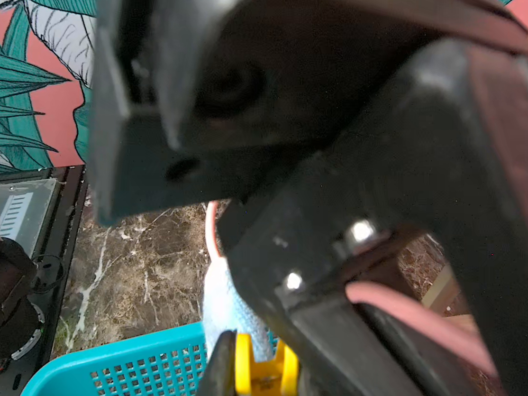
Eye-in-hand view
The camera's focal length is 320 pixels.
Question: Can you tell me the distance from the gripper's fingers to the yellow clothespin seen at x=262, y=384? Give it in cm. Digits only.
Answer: 1.6

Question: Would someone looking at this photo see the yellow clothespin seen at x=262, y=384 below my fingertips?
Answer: yes

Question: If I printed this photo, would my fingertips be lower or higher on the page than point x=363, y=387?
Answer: higher

